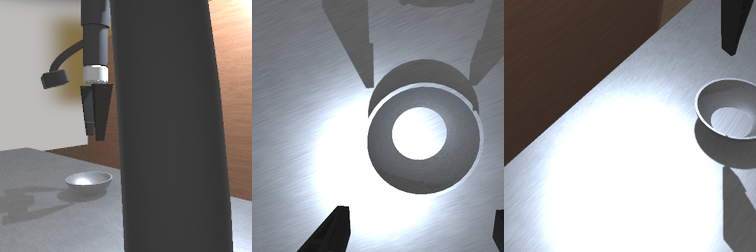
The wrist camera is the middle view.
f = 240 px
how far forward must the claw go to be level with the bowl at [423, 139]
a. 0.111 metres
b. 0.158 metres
a.
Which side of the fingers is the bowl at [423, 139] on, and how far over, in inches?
right by 0.4 inches
